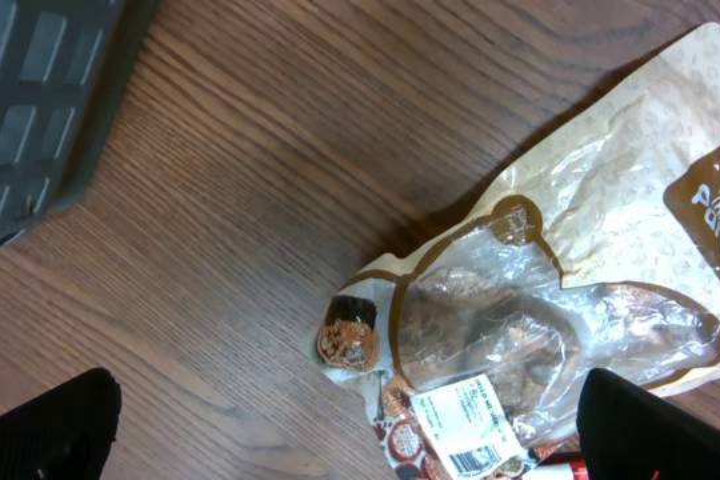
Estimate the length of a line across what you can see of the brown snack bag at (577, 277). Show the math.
Physical span ~ 13.1 cm
Edges: (503, 173), (662, 394)
Span in the image = sqrt((662 - 503)**2 + (394 - 173)**2) = 272 px
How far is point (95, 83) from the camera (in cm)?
19.6
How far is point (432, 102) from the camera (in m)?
0.206
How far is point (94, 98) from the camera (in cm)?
21.0
